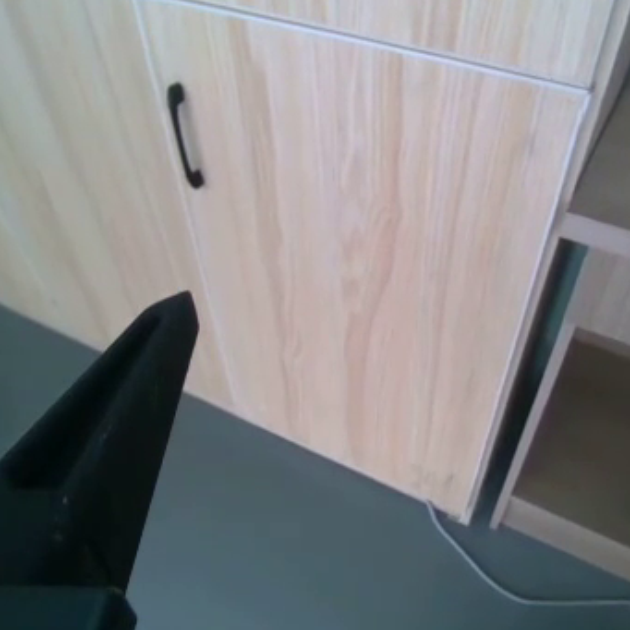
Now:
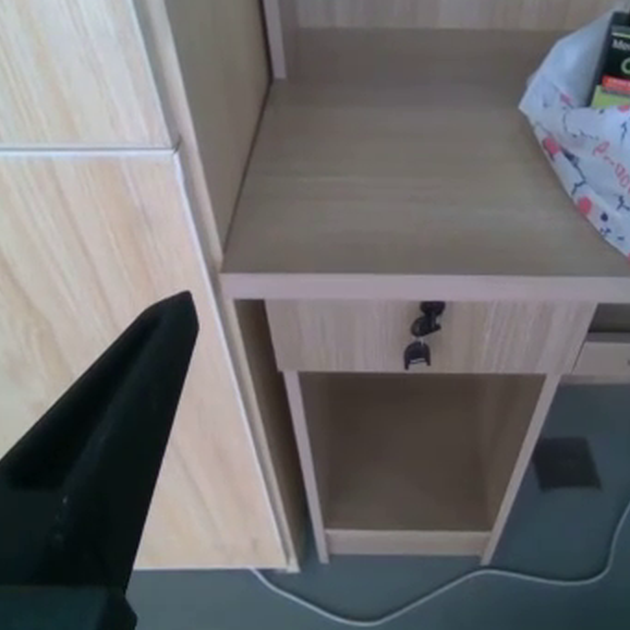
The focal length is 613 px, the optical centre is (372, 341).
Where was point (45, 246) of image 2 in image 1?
[436, 147]
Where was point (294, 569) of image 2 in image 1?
[465, 522]
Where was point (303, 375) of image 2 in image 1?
[576, 336]
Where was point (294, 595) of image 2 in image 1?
[458, 544]
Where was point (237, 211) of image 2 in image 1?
[588, 167]
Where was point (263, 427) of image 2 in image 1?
[517, 370]
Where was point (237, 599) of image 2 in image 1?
[407, 524]
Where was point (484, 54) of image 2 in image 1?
out of view
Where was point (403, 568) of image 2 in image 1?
[567, 565]
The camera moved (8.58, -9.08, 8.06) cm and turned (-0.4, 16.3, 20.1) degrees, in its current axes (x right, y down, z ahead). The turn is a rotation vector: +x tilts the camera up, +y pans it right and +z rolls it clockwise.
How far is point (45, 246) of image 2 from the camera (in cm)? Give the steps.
Match in image 1: (436, 147)
Lens distortion: small
With the camera's turn undone = (436, 147) rotated by (0.4, -16.3, -20.1) degrees = (189, 158)
Disparity in x = 189 − 45 = 144 px
Pixels from centre = 189 − 372 = -183 px
Depth = (focal length × move right − pixels from centre × move ahead) / disparity = (613 × 8.58 − (-183) × 8.06) / 144 = (5259.54 − (-1474.98)) / 144 = 6734.52 / 144 = 46.8 cm
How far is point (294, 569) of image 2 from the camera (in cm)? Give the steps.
Match in image 1: (465, 522)
Lens distortion: small
With the camera's turn undone = (465, 522) rotated by (0.4, -16.3, -20.1) degrees = (348, 502)
Disparity in y = 502 − 569 = -67 px
Pixels from centre = 502 − 341 = 161 px
Depth = (focal length × move down − pixels from centre × move ahead) / disparity = (613 × (-9.08) − 161 × 8.06) / (-67) = (-5566.04 − 1297.66) / (-67) = -6863.7 / (-67) = 102.4 cm
